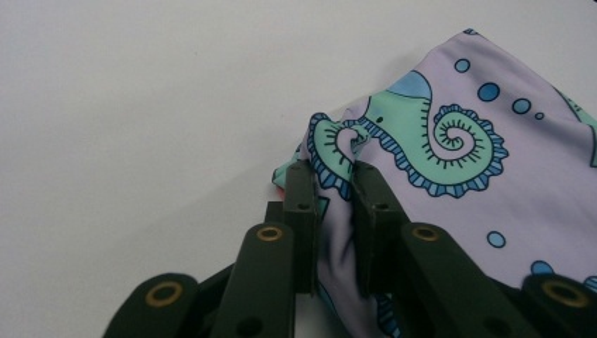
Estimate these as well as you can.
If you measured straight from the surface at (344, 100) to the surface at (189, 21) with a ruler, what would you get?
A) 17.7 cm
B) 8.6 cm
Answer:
B)
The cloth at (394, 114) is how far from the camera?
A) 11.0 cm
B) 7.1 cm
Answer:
A)
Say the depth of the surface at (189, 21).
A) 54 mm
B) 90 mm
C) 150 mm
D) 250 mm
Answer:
C)
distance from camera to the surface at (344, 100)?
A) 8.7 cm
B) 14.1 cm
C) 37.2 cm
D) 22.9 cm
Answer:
B)
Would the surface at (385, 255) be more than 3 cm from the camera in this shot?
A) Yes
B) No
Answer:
A)
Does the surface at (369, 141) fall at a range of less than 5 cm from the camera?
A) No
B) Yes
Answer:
A)
